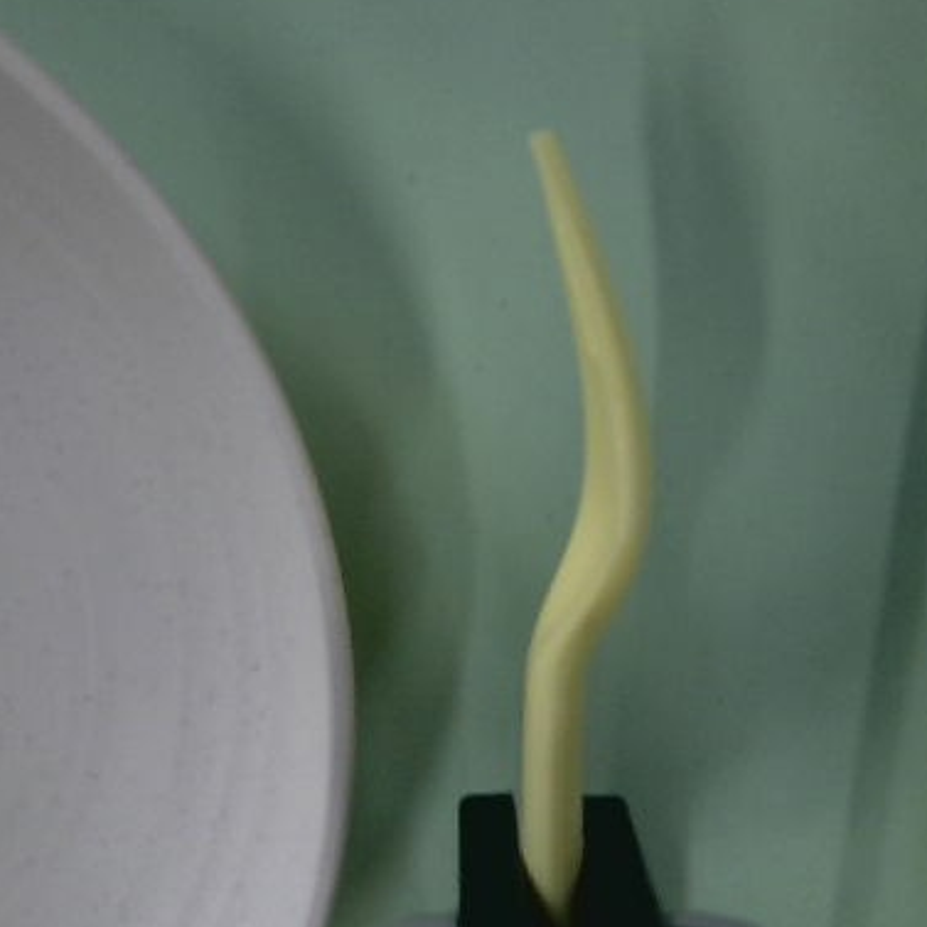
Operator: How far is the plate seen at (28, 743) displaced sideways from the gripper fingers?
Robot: 7.4 cm to the left
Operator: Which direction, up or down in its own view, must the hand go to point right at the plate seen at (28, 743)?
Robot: up
